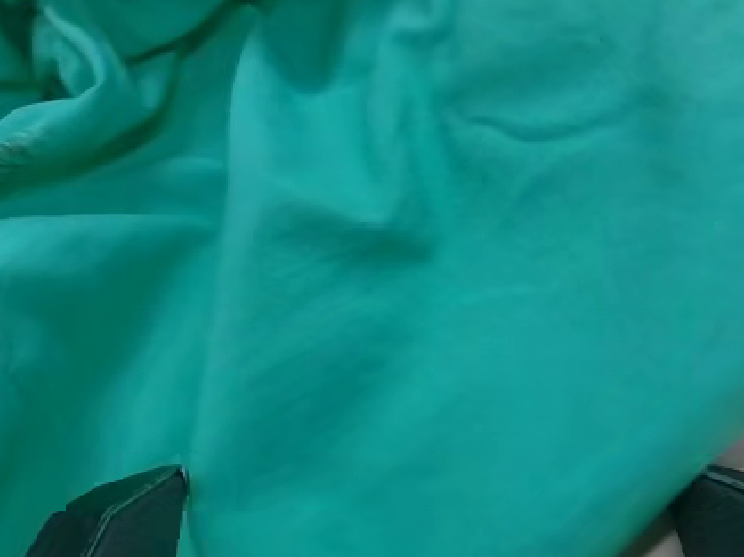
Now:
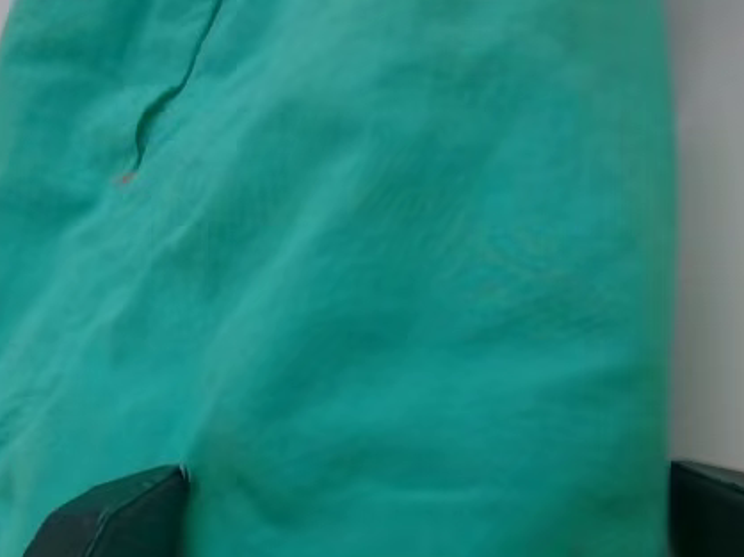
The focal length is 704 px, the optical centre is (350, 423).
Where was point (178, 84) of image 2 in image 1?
out of view
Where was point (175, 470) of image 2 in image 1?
on the gripper
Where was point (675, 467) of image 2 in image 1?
on the gripper
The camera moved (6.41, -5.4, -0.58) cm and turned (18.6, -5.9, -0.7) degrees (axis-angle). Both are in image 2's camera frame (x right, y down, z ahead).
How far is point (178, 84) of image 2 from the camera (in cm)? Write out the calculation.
Same point in image 1: out of view, so can't triangulate
Estimated depth ≈ 16.1 cm
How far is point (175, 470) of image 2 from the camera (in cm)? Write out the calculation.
Same point in image 1: it moves with the camera, so can't triangulate
Estimated depth ≈ 9.1 cm
